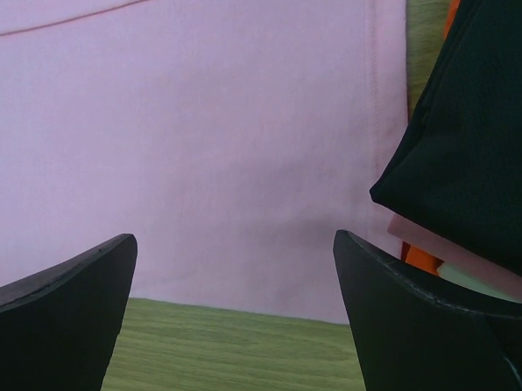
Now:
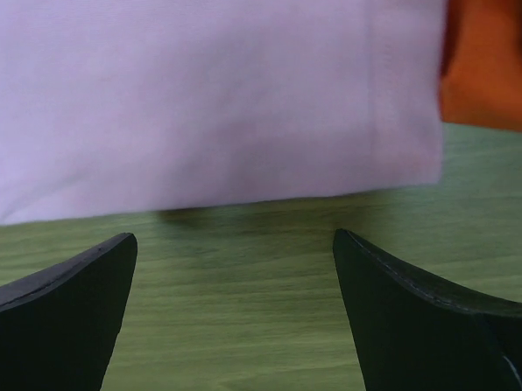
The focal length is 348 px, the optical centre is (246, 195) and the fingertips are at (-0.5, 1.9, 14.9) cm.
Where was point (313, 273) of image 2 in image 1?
[319, 374]
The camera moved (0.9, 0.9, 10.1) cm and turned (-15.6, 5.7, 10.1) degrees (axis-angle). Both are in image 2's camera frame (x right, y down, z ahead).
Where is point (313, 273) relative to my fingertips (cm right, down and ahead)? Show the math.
Same point in image 1: (319, 374)
Lens distortion: small, but the shift is too small to rely on once the turn is undone
Depth ≈ 16.2 cm
Right of the camera = (x - centre x) · depth / focal length = (313 - 246) · 16.2 / 348 = 3.1 cm
Down from the camera = (y - centre y) · depth / focal length = (273 - 195) · 16.2 / 348 = 3.6 cm
From the fingertips = (right, down, depth) - fingertips = (3.1, 3.6, 16.2) - (-0.5, 1.9, 14.9) = (3.6, 1.7, 1.3) cm
If I closed now, would that point be between the fingertips? no
